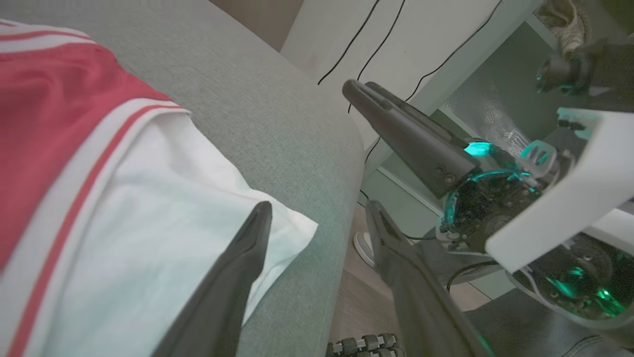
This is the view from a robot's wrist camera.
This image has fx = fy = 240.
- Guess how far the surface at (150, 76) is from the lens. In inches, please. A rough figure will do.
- 7in
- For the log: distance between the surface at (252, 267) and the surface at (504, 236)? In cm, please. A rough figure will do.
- 10cm
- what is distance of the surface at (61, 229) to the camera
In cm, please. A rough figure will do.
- 9cm
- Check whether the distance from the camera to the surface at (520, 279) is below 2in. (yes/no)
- no
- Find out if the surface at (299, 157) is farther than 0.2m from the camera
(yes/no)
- yes
